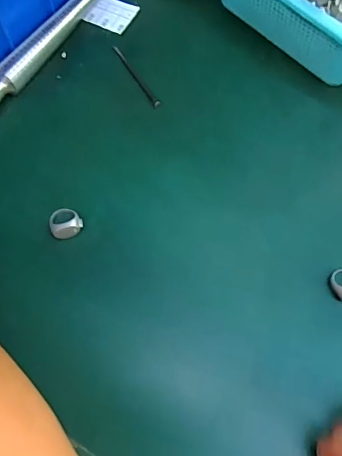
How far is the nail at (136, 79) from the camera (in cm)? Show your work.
Endpoints: (113, 46), (158, 106)
Physical size: about 6.4 cm
Apparent size = sqrt((158 - 113)^2 + (106 - 46)^2) = 75 px
Focal length: about 400 px
Distance from the camera = focal length * physical size / apparent size = 400 * 6.4 / 75 = 34.1 cm
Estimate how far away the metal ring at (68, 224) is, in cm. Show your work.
Endpoints: (48, 224), (83, 224)
Physical size: about 2.5 cm
Apparent size = 83 - 48 = 35 px
Distance from the camera = focal length * physical size / apparent size = 400 * 2.5 / 35 = 28.6 cm
